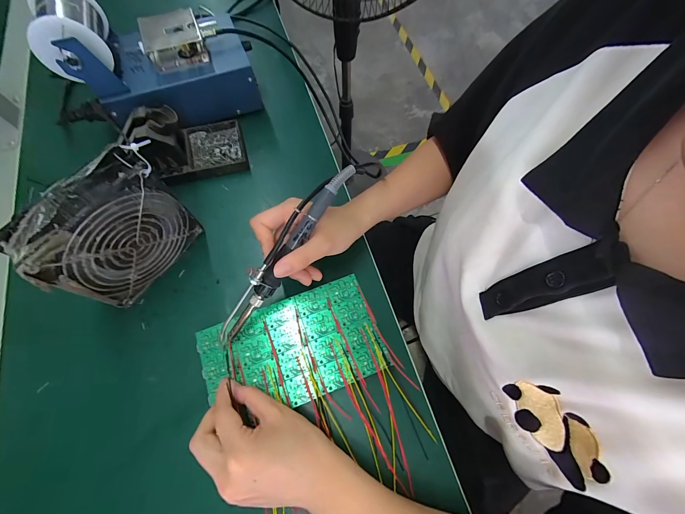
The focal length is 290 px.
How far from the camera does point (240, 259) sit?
348 mm

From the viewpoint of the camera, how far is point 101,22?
34.3 centimetres

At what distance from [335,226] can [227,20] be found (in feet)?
1.183

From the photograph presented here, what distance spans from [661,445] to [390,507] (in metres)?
0.172

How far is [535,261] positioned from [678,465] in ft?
0.395

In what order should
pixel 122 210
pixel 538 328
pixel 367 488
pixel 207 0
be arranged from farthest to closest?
pixel 207 0 > pixel 122 210 > pixel 367 488 > pixel 538 328

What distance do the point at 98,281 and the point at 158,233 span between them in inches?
2.58

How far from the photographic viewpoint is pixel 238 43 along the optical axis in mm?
377

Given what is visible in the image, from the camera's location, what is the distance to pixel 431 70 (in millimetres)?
1615

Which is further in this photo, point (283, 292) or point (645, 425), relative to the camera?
point (283, 292)

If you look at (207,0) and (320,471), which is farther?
(207,0)

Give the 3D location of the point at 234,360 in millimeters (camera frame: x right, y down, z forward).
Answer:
(-107, 102, 290)

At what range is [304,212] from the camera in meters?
0.271

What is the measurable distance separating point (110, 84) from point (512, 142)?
416 mm

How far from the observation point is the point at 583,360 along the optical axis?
0.577 feet

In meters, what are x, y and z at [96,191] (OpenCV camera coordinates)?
(-0.201, -0.054, 0.241)

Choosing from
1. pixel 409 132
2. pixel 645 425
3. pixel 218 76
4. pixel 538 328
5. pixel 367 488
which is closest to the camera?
pixel 645 425

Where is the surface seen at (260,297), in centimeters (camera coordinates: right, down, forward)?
(-7.8, 3.8, 27.9)

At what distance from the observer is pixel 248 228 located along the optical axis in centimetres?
36.0

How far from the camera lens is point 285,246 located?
0.274 metres

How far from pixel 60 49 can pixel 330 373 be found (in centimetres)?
41.6

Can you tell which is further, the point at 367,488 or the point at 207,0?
the point at 207,0

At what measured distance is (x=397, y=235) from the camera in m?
0.505
